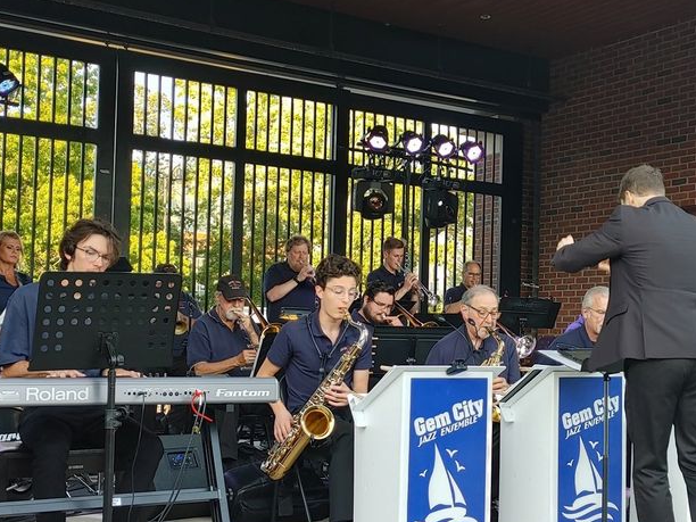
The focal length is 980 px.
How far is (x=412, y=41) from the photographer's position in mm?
11236

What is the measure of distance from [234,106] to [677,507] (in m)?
6.83

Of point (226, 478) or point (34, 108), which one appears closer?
point (226, 478)

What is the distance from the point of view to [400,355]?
7.20 m

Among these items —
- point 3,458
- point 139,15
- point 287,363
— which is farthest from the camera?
point 139,15

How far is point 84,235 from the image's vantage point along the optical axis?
438 cm

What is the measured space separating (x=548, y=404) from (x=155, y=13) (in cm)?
645

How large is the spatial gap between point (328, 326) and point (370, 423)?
29.9 inches

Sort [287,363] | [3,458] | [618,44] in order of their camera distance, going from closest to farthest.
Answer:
[3,458], [287,363], [618,44]

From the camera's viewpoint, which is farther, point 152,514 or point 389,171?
point 389,171

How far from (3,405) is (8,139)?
6.56m

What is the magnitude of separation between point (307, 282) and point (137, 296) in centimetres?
467

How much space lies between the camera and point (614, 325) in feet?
13.5

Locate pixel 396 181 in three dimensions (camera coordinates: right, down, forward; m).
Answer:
(0.54, -0.87, 10.80)

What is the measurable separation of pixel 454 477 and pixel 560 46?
819 centimetres

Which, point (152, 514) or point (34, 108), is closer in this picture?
point (152, 514)

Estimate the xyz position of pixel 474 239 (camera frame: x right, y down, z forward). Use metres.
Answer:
(1.60, -0.27, 12.30)

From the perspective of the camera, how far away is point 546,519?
484 cm

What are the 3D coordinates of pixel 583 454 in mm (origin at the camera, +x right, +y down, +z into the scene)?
(1197, 982, 4900)

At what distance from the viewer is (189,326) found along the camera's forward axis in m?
7.94

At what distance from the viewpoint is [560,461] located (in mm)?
4809

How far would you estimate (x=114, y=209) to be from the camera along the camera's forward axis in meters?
9.85

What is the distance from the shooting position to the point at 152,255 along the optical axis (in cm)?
1039
